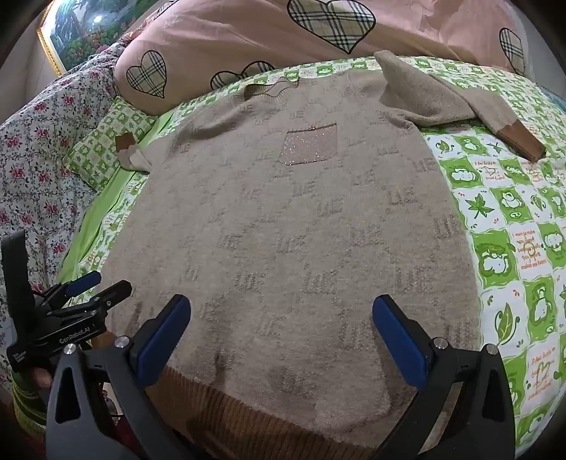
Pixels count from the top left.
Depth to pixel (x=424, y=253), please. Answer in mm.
122 millimetres from the camera.

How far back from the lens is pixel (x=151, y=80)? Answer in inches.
It's roughly 18.6 inches from the lens.

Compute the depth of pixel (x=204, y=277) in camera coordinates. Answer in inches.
Looks like 7.1 inches.

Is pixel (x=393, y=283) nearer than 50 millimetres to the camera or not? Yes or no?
No.

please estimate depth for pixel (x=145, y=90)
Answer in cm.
About 50.8 centimetres.

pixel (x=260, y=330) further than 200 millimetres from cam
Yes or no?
No.

